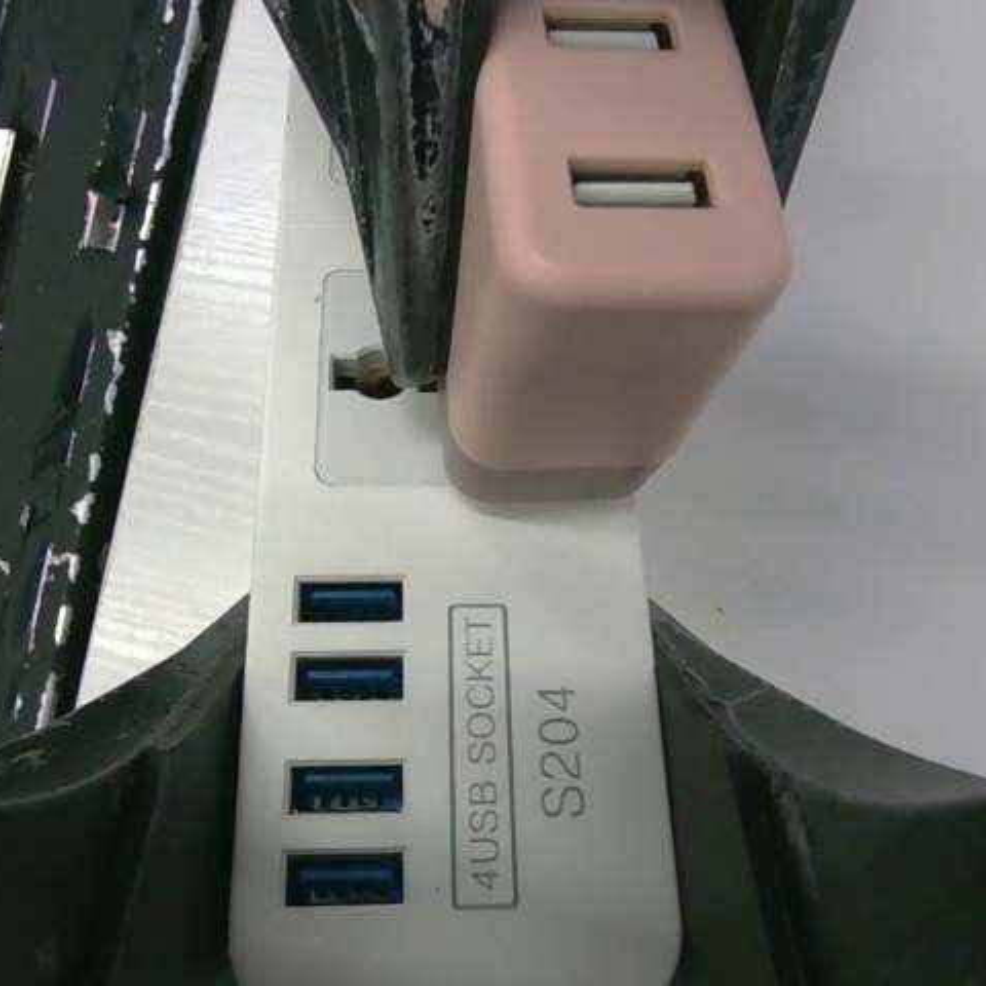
Question: To put the plug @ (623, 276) where the white power strip is, should it go right or left in the photo?
Answer: Left.

Question: To reach the white power strip in this image, which way should the plug go vertically?
Answer: Down.

